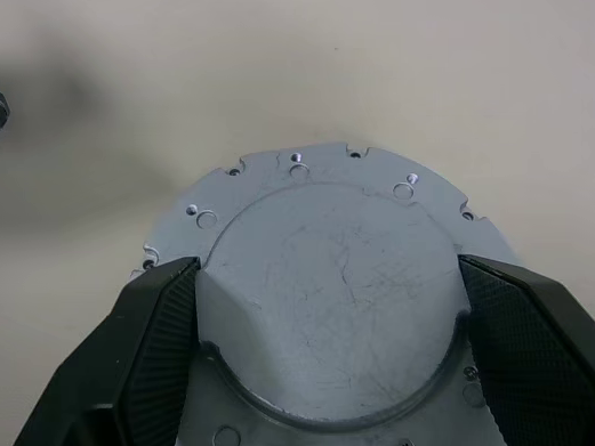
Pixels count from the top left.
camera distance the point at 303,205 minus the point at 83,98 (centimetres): -6
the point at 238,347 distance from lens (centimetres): 9
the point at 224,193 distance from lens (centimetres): 11
